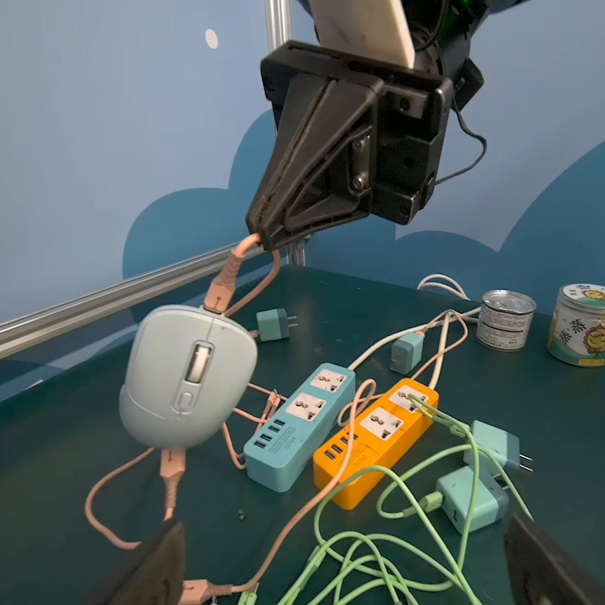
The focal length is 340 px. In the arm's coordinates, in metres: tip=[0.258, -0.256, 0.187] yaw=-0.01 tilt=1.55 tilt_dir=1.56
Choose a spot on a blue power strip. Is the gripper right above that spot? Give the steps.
Blue power strip: at (287, 445)
Going straight down, the gripper lands: below the image
Error right in the image ≈ -0.054 m
Error up in the image ≈ 0.161 m
Image right, in the arm's axes = (cos(yaw), sin(yaw)) = (cos(-0.01), sin(-0.01)) = (1.000, -0.010)
Image up, in the arm's axes = (-sin(yaw), cos(yaw)) = (0.010, 1.000)
Move = error right · image right + error up · image up = -0.054 · (1.000, -0.010) + 0.161 · (0.010, 1.000) = (-0.052, 0.162) m
New position = tip + move = (0.258, -0.256) + (-0.052, 0.162) = (0.206, -0.094) m
Distance to move = √((-0.052)² + 0.162²) = 0.170 m
Lined up (within 0.02 m)? 0.170 ≥ 0.02, so no
